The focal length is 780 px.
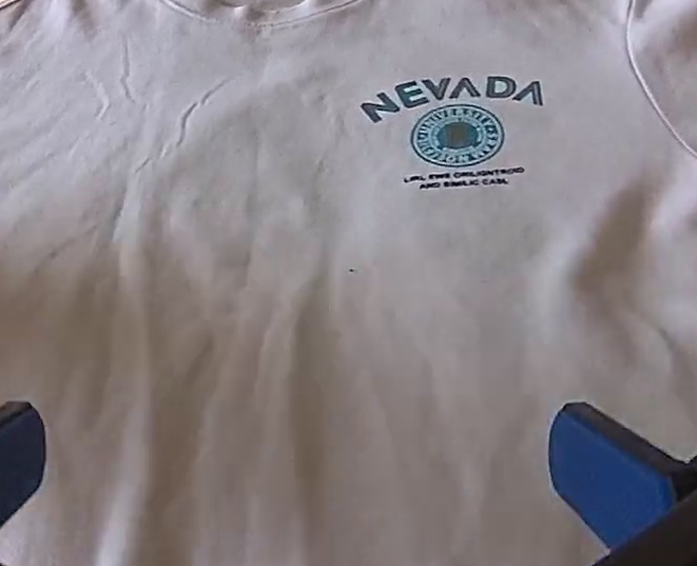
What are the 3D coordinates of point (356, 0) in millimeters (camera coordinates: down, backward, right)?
(-176, -469, 7)

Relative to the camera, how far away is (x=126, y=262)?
350 mm

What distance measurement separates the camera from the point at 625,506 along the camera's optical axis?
0.342ft

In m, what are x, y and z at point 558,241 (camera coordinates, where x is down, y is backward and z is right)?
(-0.017, -0.335, 0.092)

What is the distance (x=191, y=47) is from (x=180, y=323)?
0.21 meters

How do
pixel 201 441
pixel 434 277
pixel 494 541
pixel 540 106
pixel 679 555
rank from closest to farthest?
pixel 679 555 → pixel 494 541 → pixel 201 441 → pixel 434 277 → pixel 540 106

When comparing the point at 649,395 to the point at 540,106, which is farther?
the point at 540,106

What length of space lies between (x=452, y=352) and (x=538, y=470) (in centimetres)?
6.2

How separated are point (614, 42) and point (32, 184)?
1.121ft

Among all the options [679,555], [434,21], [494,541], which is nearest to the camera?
[679,555]

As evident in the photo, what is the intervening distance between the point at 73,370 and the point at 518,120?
0.813 ft

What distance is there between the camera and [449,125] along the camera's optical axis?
39.3cm

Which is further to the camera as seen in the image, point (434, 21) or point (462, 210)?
point (434, 21)

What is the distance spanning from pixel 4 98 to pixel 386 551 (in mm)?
365

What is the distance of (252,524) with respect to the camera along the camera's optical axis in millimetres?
257

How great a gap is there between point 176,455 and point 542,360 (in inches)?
5.55

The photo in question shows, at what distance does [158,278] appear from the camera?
1.121 feet

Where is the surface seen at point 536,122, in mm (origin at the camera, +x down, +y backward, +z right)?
(-81, -387, 97)

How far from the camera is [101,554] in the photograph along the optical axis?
0.817 ft

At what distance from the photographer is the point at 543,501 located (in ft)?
0.82

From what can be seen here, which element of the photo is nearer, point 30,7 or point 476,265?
point 476,265

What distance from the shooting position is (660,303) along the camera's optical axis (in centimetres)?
30.8

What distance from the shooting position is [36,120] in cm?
42.8
